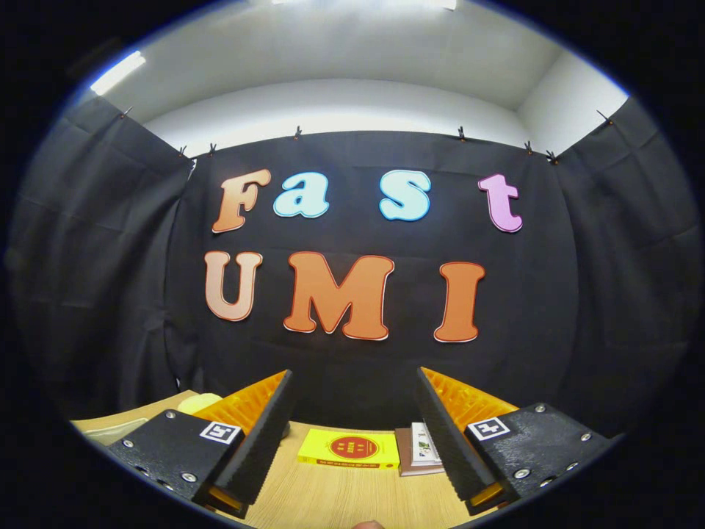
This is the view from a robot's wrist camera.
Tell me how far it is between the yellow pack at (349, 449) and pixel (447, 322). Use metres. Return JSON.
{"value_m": 0.529}

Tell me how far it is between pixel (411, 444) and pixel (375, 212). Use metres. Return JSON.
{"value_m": 0.857}

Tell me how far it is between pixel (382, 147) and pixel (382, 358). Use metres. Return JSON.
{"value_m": 0.950}

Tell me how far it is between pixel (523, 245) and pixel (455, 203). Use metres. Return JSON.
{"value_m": 0.312}

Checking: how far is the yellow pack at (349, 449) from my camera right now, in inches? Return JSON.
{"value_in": 17.2}

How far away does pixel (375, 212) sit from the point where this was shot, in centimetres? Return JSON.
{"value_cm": 84.6}

